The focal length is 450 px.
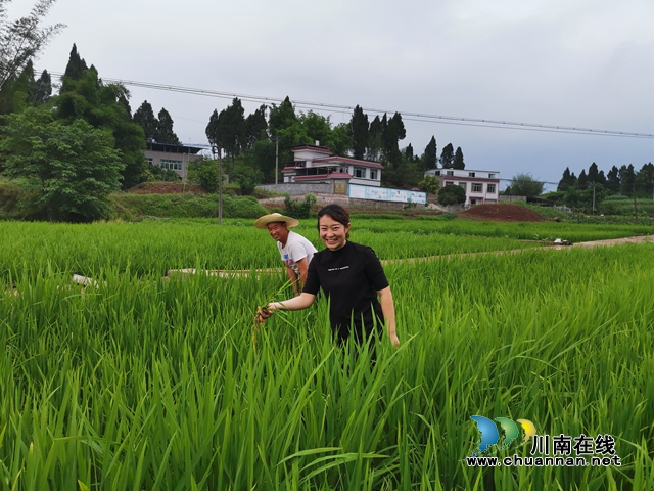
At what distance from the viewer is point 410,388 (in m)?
1.31

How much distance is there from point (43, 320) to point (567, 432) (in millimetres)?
2385

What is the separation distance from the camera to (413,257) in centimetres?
683

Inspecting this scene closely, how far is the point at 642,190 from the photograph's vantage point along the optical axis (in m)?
57.4

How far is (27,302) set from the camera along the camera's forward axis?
7.81 ft

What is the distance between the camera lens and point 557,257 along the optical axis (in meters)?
6.07

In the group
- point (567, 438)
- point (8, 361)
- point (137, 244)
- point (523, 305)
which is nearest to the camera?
point (567, 438)

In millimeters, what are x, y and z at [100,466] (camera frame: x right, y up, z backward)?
(-515, -503, -1014)

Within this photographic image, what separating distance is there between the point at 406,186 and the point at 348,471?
46768mm

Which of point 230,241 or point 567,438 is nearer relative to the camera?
point 567,438

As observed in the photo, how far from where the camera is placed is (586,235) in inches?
560

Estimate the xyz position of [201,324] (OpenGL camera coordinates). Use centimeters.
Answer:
(-60, -38, -213)

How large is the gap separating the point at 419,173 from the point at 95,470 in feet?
162

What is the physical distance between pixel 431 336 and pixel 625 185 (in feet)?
252

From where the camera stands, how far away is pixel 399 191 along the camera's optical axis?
3397 centimetres

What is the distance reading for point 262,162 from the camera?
43.8m

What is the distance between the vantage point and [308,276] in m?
2.00

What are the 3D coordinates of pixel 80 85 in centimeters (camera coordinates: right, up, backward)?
(-1526, 989, -2756)

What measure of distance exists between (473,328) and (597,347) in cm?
56

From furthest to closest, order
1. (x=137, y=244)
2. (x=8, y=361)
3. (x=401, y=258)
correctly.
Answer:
(x=401, y=258) → (x=137, y=244) → (x=8, y=361)

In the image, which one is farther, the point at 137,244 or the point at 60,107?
the point at 60,107

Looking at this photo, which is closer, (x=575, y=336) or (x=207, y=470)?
(x=207, y=470)

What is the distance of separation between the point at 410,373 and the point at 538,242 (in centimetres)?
1150
